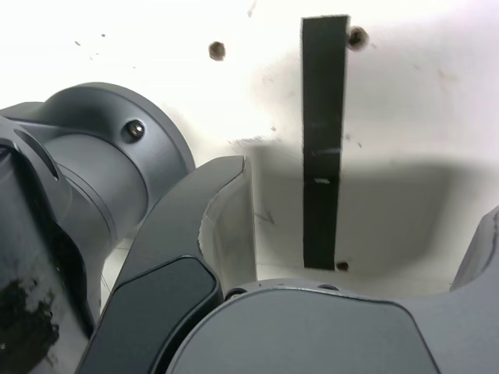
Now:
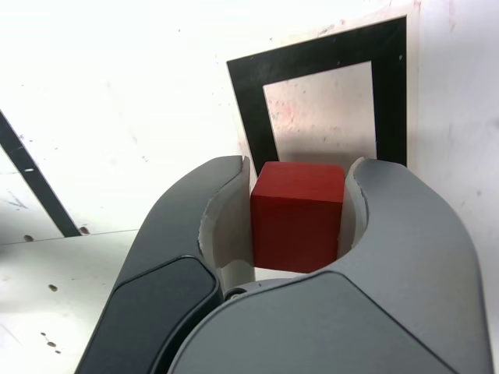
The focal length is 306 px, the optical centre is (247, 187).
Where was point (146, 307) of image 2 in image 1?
on the gripper
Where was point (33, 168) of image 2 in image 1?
[331, 180]
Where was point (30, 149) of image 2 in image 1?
[348, 156]
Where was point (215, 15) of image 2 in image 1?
out of view
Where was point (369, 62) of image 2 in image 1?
out of view
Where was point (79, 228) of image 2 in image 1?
[336, 262]
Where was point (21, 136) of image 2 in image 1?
[348, 136]
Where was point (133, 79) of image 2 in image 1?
out of view
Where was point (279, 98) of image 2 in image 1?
out of view
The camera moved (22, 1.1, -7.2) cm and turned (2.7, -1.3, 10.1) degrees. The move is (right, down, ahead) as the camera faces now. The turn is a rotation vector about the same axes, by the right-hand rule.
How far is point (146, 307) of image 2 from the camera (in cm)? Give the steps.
Match in image 1: it moves with the camera, so can't triangulate
Depth by eye: about 6.5 cm
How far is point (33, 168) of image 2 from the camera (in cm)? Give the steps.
Match in image 1: (331, 180)
Lens distortion: small
Without the rotation = (331, 180) rotated by (-2.7, 1.3, -10.1) degrees = (337, 179)
Shift in x = 337 - 33 = 304 px
Pixels from centre = 337 - 247 = 90 px
Depth = (focal length * move right - pixels from centre * move ahead) / shift = (306 * 22 - 90 * (-7.2)) / 304 = (6732 - (-648)) / 304 = 7380 / 304 = 24.3 cm
